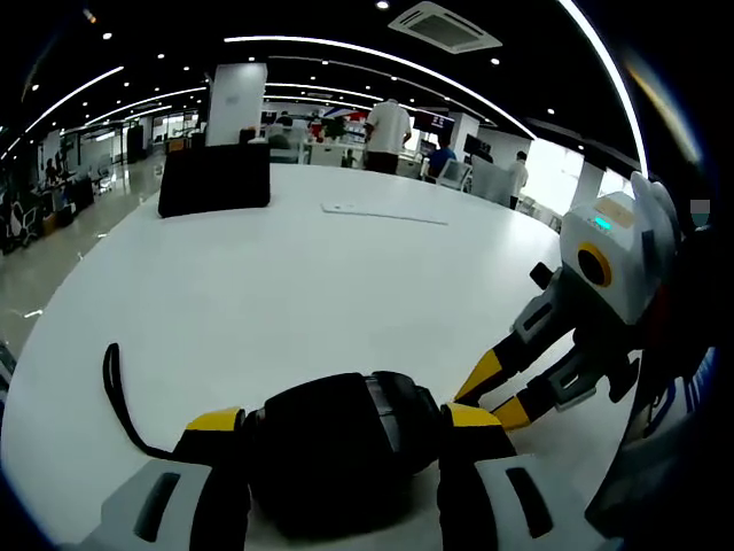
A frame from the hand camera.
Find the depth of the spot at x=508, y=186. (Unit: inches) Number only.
67.0
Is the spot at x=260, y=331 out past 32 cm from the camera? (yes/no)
no
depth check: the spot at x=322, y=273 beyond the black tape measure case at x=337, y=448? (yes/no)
yes
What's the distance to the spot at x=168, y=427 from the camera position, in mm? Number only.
105
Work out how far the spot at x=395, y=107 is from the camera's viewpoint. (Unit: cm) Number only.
212.8
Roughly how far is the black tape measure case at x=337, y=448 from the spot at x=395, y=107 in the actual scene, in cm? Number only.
296.3
